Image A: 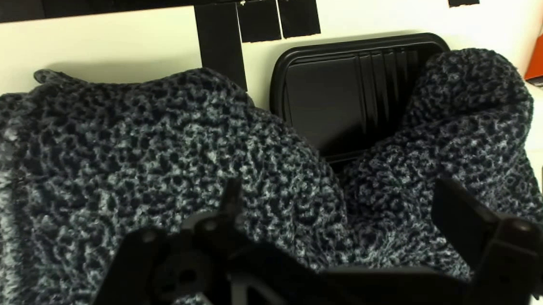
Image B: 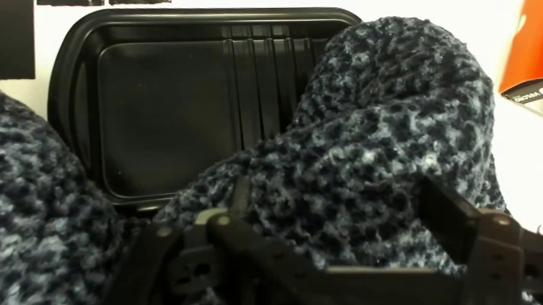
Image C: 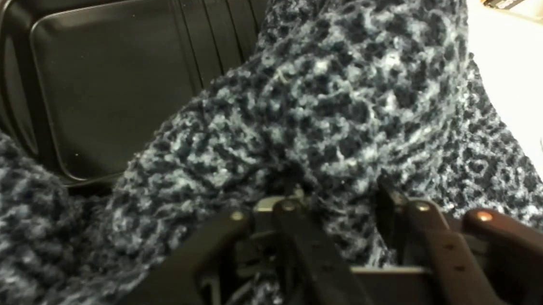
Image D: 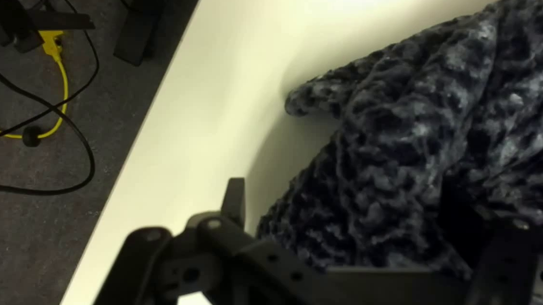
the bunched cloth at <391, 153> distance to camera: 12.8 centimetres
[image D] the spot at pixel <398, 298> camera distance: 8.6 centimetres
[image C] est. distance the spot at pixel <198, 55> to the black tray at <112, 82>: 6.4 centimetres
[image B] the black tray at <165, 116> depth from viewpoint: 27.6 centimetres
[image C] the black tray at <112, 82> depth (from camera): 25.0 centimetres
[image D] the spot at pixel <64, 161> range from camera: 109.1 centimetres
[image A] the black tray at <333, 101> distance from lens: 45.2 centimetres
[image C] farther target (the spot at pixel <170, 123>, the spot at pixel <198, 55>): The spot at pixel <198, 55>
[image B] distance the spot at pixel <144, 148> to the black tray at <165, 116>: 2.9 centimetres
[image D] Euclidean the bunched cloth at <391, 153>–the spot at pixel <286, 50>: 10.7 centimetres
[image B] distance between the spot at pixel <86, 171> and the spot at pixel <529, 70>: 37.3 centimetres
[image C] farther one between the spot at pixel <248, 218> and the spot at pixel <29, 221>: The spot at pixel <29, 221>
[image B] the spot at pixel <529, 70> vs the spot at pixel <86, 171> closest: The spot at pixel <86, 171>
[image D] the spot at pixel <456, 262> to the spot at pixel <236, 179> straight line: 8.6 centimetres
